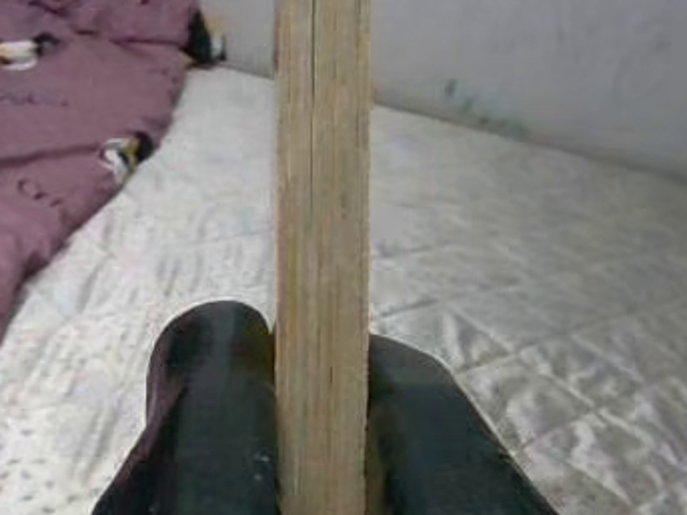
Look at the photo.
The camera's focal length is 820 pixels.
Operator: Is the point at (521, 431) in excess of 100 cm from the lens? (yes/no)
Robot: No.
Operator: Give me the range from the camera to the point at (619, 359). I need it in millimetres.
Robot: 848 mm.
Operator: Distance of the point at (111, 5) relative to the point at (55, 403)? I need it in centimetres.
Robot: 89.1 cm.
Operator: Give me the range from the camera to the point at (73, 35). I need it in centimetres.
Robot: 120.6 cm.
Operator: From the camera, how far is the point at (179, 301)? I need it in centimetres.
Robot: 73.0 cm.
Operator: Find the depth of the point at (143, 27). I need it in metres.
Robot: 1.261 m.
